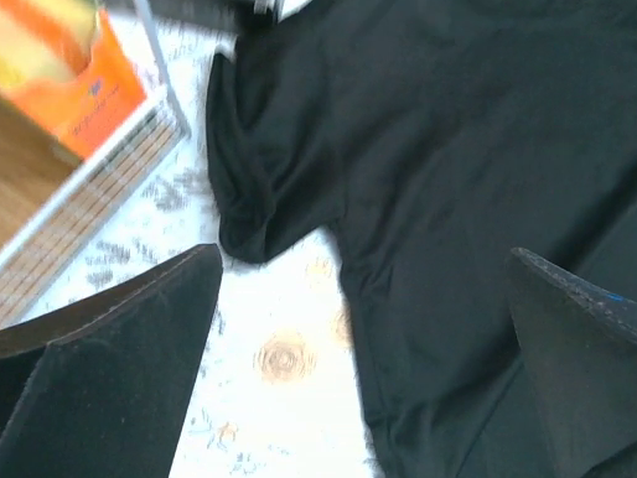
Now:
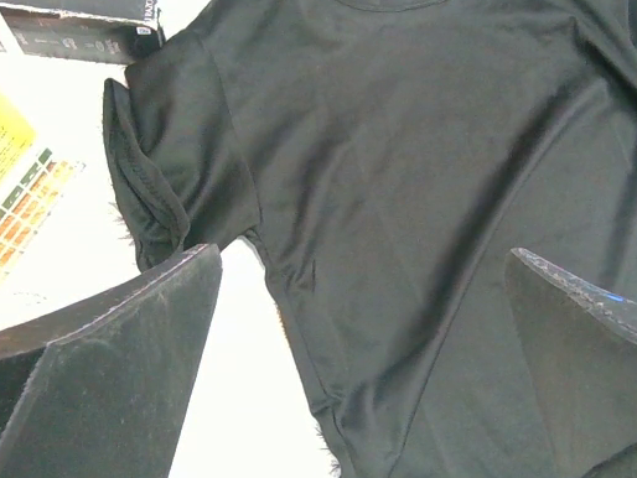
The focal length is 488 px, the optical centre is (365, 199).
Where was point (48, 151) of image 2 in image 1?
[154, 113]
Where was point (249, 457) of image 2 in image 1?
[296, 454]
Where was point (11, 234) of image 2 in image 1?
[107, 188]
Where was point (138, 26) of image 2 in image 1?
[256, 0]
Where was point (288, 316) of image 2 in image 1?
[357, 317]
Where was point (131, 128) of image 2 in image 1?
[234, 101]
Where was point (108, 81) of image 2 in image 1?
[218, 55]
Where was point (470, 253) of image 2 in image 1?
hidden
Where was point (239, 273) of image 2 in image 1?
[315, 265]
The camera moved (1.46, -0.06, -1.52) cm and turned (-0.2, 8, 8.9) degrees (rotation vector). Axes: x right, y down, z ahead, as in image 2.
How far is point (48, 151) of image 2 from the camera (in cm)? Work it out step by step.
Same point in image 1: (154, 113)
Lens distortion: small
Without the rotation = (154, 113) rotated by (0.2, -8, -8.9) degrees = (55, 146)
Parallax in x = 55 - 48 = 7 px, too small to triangulate
Depth by eye: about 24.8 cm
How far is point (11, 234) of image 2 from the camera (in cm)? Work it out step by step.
Same point in image 1: (107, 188)
Lens distortion: small
Without the rotation = (107, 188) rotated by (0.2, -8, -8.9) degrees = (14, 235)
Parallax in x = 14 - 11 = 3 px, too small to triangulate
Depth by eye: about 25.1 cm
